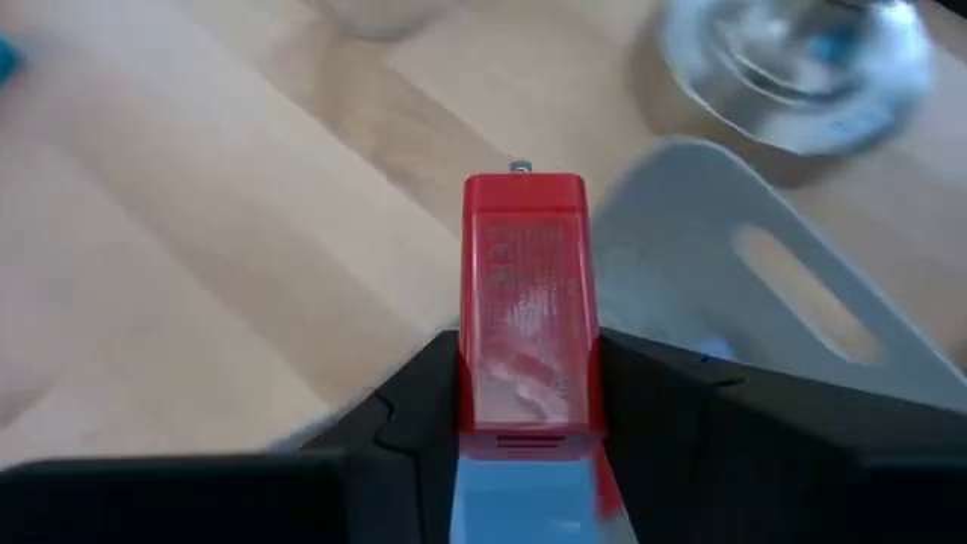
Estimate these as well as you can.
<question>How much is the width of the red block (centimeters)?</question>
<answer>2.5 centimeters</answer>
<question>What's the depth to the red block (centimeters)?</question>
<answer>8.6 centimeters</answer>
